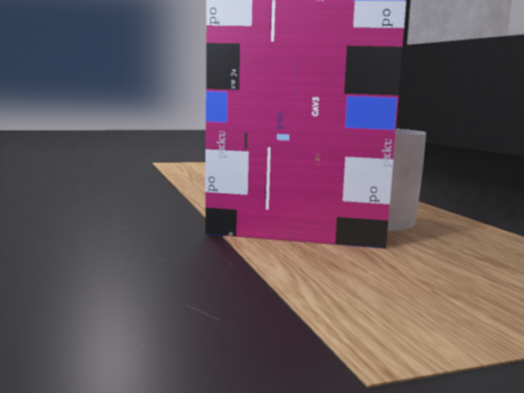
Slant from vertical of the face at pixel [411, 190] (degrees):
2°
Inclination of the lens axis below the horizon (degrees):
11°
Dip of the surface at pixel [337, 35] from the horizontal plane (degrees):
90°
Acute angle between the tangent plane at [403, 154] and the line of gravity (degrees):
0°
